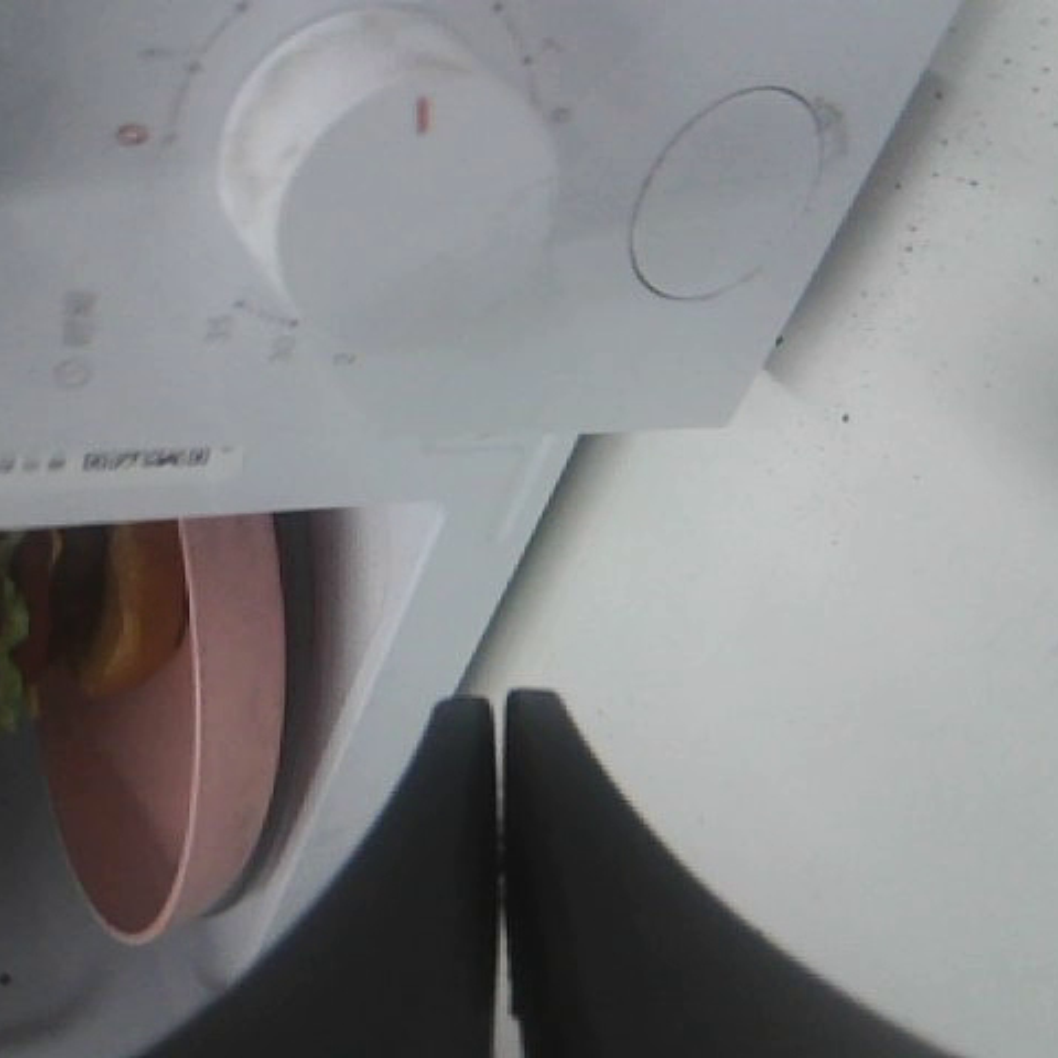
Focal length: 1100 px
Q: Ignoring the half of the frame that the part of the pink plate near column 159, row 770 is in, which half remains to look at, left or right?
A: right
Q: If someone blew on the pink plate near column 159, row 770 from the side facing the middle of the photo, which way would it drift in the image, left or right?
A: left
